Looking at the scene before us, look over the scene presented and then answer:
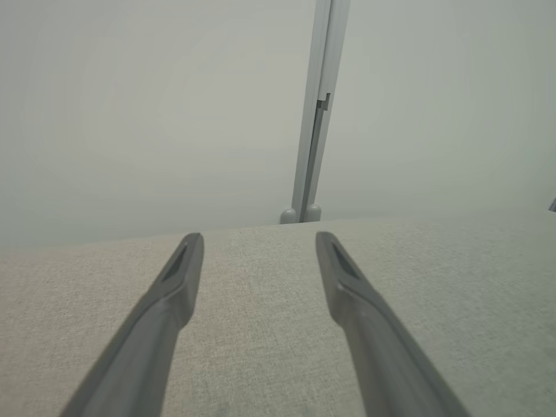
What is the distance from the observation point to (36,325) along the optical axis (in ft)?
0.65

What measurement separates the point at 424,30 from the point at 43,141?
0.77 meters

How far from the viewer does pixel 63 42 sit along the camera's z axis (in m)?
0.43

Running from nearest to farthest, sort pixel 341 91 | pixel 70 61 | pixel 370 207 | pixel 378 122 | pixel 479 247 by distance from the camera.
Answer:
1. pixel 479 247
2. pixel 70 61
3. pixel 341 91
4. pixel 378 122
5. pixel 370 207

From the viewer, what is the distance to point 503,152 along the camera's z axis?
0.84 m

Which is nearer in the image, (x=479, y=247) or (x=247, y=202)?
(x=479, y=247)

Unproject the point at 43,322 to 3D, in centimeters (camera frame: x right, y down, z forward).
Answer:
(-18.1, 8.8, 20.2)

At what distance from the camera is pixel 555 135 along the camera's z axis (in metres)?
0.87

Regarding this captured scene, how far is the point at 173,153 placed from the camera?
22.02 inches

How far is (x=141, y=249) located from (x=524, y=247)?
47.3cm

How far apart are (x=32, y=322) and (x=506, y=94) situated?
101.9 cm

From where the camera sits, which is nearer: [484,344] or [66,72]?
[484,344]

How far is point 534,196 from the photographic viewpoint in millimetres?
975

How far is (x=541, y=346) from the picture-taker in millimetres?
217

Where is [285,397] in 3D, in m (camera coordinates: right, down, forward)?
(0.005, 0.116, 0.167)

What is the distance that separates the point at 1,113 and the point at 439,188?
3.304 feet

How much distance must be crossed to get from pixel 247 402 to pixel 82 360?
0.374ft

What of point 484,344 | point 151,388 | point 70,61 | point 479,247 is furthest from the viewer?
point 70,61

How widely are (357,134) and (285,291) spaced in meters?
0.52

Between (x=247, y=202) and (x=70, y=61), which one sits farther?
(x=247, y=202)

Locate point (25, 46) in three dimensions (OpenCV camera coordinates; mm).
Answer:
(-388, -251, 414)

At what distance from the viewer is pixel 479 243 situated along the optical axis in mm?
366

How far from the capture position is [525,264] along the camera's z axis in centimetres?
32.5
